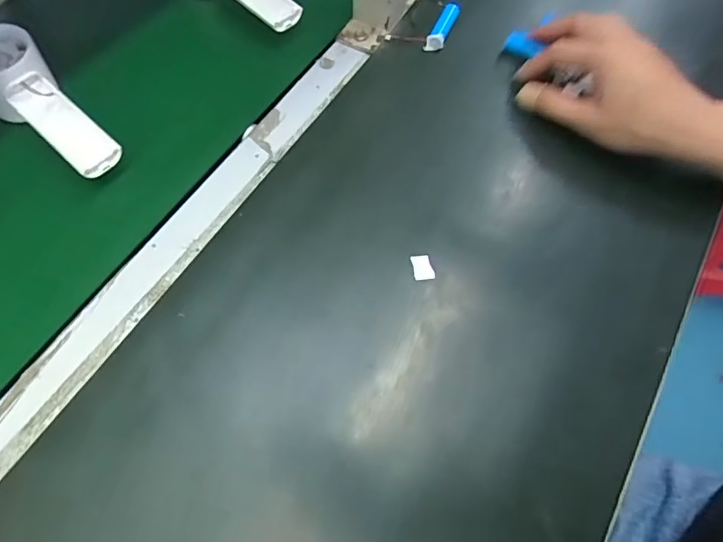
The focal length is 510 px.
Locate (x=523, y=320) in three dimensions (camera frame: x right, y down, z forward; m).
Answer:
(0.175, 0.053, 0.584)

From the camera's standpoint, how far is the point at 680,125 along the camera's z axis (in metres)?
0.383

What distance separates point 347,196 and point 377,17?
0.539 ft

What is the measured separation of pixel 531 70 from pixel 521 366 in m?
0.326

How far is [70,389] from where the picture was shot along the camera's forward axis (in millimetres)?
315

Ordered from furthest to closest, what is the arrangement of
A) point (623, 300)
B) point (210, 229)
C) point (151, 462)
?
point (623, 300) → point (151, 462) → point (210, 229)

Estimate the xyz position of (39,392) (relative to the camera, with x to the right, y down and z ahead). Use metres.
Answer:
(-0.204, 0.077, 0.311)

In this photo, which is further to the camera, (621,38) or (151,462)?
(151,462)

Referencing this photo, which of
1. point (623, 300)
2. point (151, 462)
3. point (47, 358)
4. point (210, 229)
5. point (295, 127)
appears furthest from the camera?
point (623, 300)

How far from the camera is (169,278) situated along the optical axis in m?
0.352

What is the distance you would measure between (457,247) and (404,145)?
138 mm

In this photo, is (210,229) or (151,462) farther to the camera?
(151,462)

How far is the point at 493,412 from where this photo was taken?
0.610 metres

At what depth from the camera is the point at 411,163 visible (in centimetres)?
48.2

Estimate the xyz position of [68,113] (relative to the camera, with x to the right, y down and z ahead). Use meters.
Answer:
(-0.228, -0.122, 0.373)

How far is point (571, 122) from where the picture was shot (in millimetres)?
410

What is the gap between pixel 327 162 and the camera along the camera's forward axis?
1.464ft

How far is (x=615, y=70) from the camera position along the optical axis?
383mm

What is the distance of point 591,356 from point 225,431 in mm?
402

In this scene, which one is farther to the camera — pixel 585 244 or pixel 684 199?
pixel 585 244

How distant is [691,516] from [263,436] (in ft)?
1.270

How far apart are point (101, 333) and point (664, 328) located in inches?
20.74

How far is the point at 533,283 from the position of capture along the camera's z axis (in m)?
0.562
